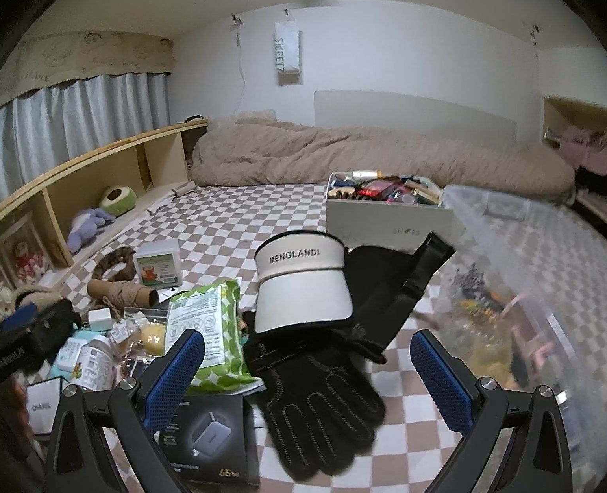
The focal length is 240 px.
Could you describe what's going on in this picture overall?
A bed with a checked cover is strewn with all sorts of belongings, including a glove, a visor-like item, packets, bottles and boxes of odds and ends. A rolled-up quilt lies along the far side near a pale wall, and a wooden shelf with soft toys stands on the left. Two gripper fingers reach in from the bottom of the view.
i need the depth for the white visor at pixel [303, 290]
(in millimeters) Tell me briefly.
Its depth is about 333 millimeters.
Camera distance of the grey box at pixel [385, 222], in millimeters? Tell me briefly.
It's roughly 501 millimeters from the lens.
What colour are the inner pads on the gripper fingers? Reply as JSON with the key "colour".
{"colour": "blue"}
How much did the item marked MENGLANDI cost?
I can't tell its price from the photo.
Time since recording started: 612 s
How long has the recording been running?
612 seconds
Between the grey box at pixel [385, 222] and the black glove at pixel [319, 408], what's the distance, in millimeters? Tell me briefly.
The distance is about 398 millimeters.
